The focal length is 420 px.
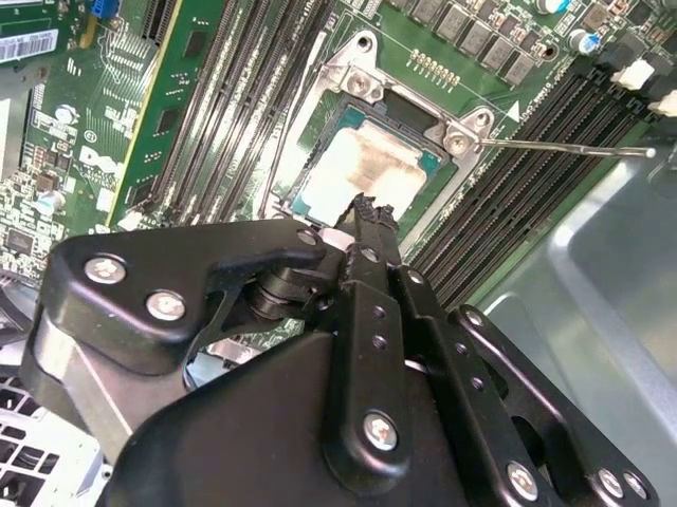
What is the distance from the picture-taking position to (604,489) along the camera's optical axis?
0.254ft

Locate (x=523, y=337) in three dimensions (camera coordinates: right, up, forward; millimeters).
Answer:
(84, -39, 189)

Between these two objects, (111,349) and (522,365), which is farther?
(522,365)

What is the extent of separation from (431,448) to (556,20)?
0.505 ft

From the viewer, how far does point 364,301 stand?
0.09 m

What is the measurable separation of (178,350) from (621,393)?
0.473 feet

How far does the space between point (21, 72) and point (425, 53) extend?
0.442 feet

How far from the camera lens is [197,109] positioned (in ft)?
0.55

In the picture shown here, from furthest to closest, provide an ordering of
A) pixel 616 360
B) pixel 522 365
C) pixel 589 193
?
pixel 589 193 > pixel 616 360 > pixel 522 365

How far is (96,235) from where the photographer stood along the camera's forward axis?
0.07 m

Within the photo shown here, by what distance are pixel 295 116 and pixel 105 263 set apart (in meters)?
0.12

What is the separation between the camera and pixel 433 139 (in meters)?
0.17

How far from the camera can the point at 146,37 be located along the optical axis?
147 millimetres

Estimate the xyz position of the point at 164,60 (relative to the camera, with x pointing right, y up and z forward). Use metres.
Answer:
(-0.053, 0.059, 0.129)

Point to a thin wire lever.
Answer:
(571,148)

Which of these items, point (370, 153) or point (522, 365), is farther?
point (370, 153)

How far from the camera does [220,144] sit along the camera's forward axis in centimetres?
17.5

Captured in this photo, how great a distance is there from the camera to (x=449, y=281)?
21.2 cm
